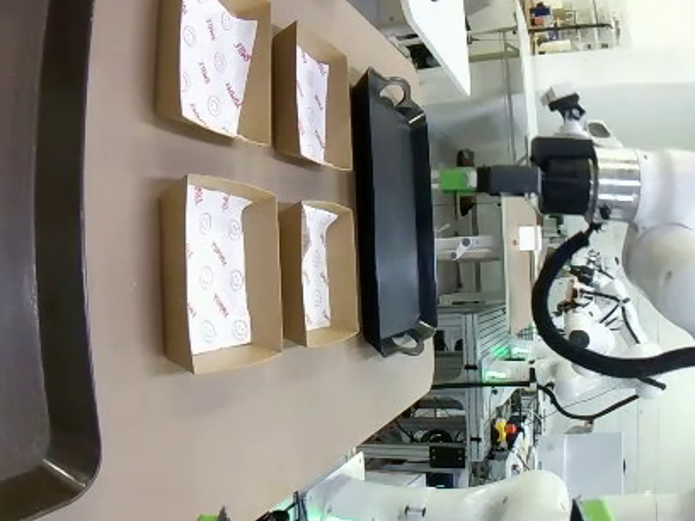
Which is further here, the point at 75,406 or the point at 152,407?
the point at 152,407

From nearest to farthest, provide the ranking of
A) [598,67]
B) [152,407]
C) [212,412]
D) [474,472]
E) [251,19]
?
[152,407], [212,412], [251,19], [474,472], [598,67]

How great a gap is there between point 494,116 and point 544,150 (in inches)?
157.62

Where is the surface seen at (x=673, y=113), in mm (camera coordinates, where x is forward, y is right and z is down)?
(4203, 2470, -1190)

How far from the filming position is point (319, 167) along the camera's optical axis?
0.703 metres

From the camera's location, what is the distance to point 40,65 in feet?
1.101

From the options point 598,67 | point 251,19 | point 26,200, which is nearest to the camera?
point 26,200

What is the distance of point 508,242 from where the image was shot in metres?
2.432

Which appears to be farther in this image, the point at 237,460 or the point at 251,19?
the point at 251,19

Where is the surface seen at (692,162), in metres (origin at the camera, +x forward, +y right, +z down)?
(0.604, 0.377, -0.116)

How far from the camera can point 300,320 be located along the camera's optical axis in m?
0.612

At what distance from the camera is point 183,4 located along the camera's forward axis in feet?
1.463

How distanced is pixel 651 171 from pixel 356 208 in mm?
372

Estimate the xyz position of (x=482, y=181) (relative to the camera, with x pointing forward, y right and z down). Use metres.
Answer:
(0.632, 0.140, -0.084)

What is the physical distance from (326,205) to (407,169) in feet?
1.192

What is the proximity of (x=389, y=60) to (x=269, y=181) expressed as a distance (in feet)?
1.491

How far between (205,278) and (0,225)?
202mm

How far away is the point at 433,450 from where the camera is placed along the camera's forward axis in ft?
8.023

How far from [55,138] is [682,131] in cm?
499.0

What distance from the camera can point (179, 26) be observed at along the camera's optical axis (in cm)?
44.2

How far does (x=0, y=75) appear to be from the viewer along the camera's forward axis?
30.7 centimetres

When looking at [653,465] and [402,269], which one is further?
[653,465]

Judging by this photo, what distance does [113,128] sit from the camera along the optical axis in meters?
0.401
